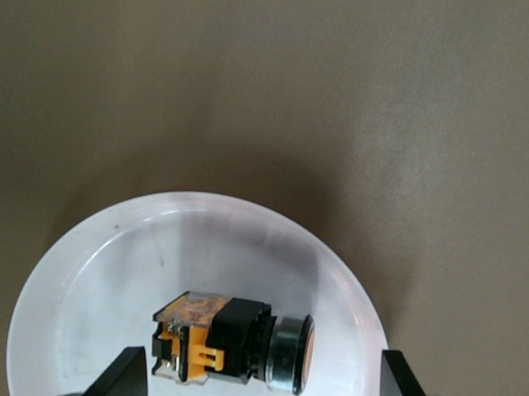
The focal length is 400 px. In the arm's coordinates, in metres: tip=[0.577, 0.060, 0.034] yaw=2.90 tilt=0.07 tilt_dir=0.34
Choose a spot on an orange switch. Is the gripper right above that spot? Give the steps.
Orange switch: pixel (232, 339)
Spot straight below the gripper: (268, 355)
Offset right in the image ≈ -0.015 m
Offset up in the image ≈ 0.007 m
Image right, in the arm's axes = (cos(yaw), sin(yaw)) = (cos(2.90), sin(2.90)) = (-0.971, 0.239)
Image up, in the arm's axes = (-sin(yaw), cos(yaw)) = (-0.239, -0.971)
Move = offset right · image right + offset up · image up = -0.015 · (-0.971, 0.239) + 0.007 · (-0.239, -0.971) = (0.013, -0.010) m
Goal = tip + move = (0.577, 0.060) + (0.013, -0.010) = (0.590, 0.050) m
Distance to move = √(0.013² + (-0.010)²) = 0.016 m
Lined up (within 0.02 m)? 0.016 < 0.02, so yes
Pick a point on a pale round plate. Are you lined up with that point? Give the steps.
Pale round plate: pixel (85, 275)
Spot straight below the gripper: (268, 355)
Offset right in the image ≈ -0.096 m
Offset up in the image ≈ 0.025 m
Image right, in the arm's axes = (cos(yaw), sin(yaw)) = (cos(2.90), sin(2.90)) = (-0.971, 0.239)
Image up, in the arm's axes = (-sin(yaw), cos(yaw)) = (-0.239, -0.971)
Move = offset right · image right + offset up · image up = -0.096 · (-0.971, 0.239) + 0.025 · (-0.239, -0.971) = (0.087, -0.047) m
Goal = tip + move = (0.577, 0.060) + (0.087, -0.047) = (0.664, 0.013) m
Distance to move = √(0.087² + (-0.047)²) = 0.099 m
Lined up (within 0.02 m)? 0.099 ≥ 0.02, so no
